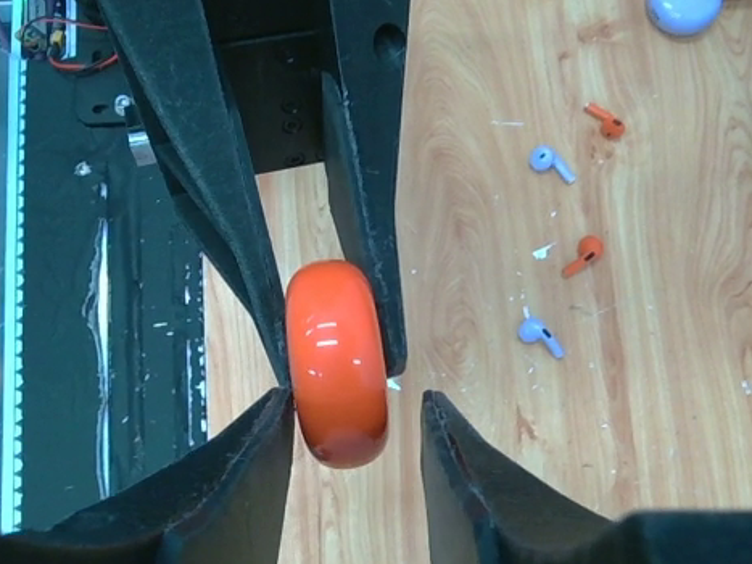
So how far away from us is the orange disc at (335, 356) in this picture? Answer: About 5.0 inches.
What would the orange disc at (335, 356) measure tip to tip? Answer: Maybe 1.8 inches.
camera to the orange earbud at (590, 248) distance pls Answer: It's about 16.2 inches away.
